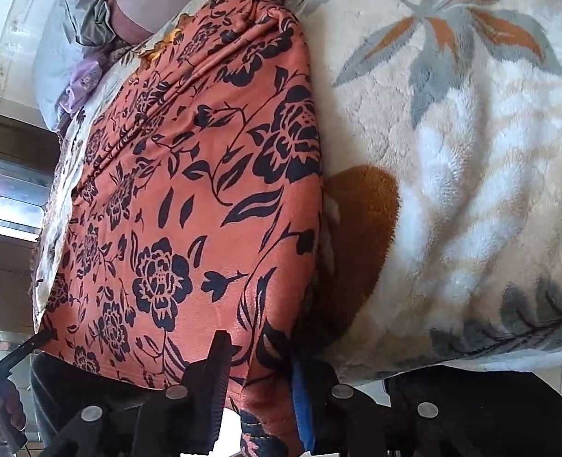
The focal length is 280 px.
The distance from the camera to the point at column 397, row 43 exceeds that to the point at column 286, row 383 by 2.7 centimetres.
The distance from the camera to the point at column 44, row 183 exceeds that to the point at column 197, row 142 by 80.7 centimetres.
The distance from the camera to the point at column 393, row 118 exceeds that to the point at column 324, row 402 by 5.4 centimetres.
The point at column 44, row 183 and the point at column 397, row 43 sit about 149.8 centimetres from each other.
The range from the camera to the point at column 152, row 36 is 54.5 centimetres.
